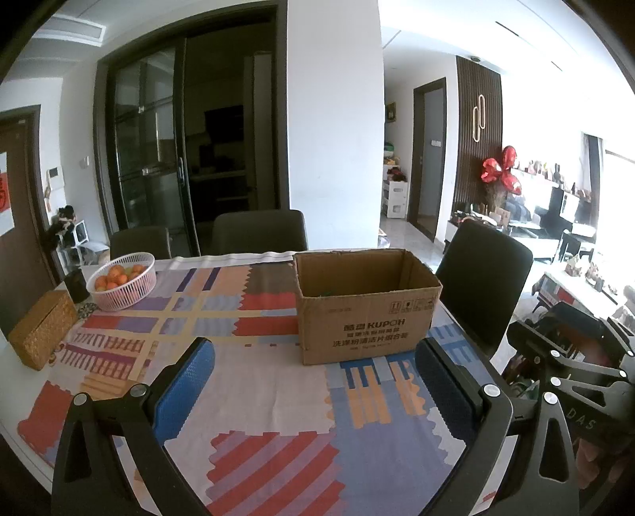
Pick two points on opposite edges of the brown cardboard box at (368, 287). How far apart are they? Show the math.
Physical size ≈ 20.2 cm
Edge pixels: (366, 250), (372, 356)
Apparent size = √((372 - 366)² + (356 - 250)²) = 106 px
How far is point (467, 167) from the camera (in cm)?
209.0
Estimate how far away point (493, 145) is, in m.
1.918
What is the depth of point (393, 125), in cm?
357.4
